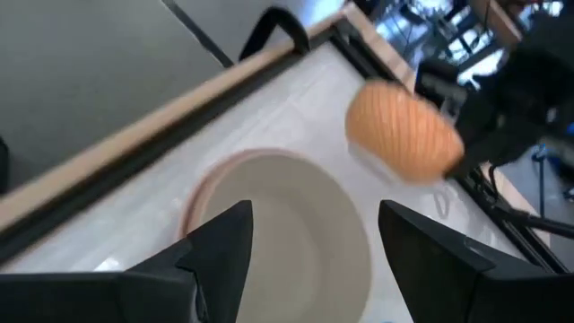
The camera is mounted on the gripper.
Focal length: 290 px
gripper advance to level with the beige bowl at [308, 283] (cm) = 12.8
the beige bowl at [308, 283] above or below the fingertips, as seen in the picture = below
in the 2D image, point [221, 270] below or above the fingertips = below
